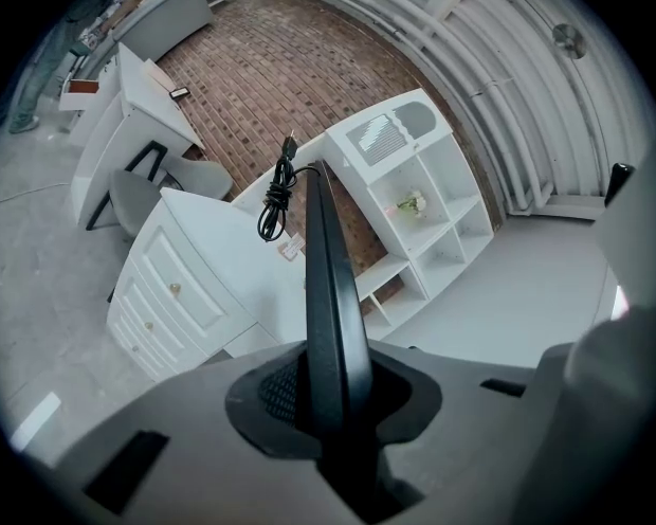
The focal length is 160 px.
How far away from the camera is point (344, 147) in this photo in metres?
0.580

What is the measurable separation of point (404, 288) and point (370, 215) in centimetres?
54.8

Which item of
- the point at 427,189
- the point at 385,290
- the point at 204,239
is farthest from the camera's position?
the point at 385,290

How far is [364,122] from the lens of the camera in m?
0.561

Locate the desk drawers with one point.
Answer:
(161, 299)

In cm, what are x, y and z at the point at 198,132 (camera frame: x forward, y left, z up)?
(71.8, 88.3, 88.8)

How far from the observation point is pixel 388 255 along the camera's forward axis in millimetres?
947

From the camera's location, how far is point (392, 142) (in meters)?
0.602

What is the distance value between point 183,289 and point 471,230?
5.131 ft

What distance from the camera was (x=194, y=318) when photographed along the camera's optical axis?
1.086ft

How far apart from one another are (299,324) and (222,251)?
0.342 m

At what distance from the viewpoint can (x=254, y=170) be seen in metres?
0.846

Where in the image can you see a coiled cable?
(273, 198)

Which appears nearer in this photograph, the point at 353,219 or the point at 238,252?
the point at 238,252

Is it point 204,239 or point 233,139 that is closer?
point 204,239

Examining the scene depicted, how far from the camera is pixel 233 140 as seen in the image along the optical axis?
30.59 inches

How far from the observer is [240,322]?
34.5 centimetres

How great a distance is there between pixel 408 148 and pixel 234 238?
0.827 meters

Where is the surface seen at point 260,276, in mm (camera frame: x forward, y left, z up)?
(494, 218, -47)
